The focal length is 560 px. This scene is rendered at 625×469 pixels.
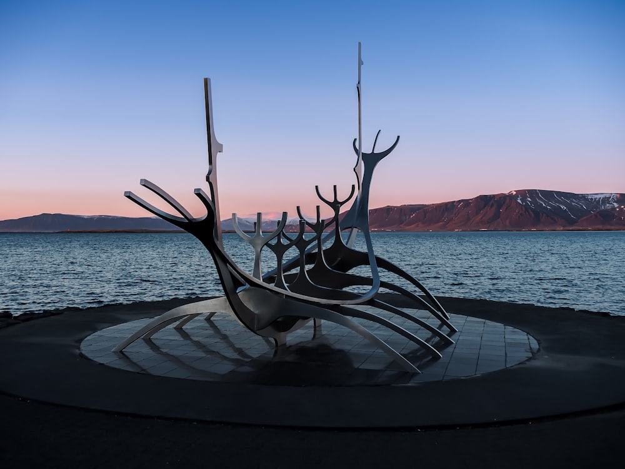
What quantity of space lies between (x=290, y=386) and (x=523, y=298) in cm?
2749

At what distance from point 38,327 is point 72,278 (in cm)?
3110

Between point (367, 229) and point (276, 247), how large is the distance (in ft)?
9.72

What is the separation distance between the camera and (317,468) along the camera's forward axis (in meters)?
6.84

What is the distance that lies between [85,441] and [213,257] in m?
4.84

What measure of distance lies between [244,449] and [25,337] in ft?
33.4

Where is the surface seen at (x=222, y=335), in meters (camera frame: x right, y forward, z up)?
(-2.51, 15.44, -2.80)

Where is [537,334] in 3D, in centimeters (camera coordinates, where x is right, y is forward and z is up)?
(626, 1549, -279)

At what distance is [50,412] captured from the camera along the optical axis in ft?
29.1

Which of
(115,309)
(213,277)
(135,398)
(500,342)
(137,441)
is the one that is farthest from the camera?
(213,277)

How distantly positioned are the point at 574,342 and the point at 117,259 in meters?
69.4

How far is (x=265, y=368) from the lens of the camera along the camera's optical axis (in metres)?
11.8

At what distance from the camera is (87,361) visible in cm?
1220

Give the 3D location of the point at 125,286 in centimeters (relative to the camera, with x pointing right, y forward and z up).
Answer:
(-1342, 4000, -375)

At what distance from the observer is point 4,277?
46281 mm

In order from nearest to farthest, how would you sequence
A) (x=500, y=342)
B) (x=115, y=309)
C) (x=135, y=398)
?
(x=135, y=398) < (x=500, y=342) < (x=115, y=309)

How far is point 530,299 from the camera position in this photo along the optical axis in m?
34.1

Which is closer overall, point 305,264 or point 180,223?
point 180,223

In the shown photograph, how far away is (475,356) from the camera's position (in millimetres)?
12766

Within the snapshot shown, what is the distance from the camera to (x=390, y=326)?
12273 mm

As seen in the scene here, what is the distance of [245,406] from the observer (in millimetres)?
9133

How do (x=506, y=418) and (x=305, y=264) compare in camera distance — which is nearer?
(x=506, y=418)
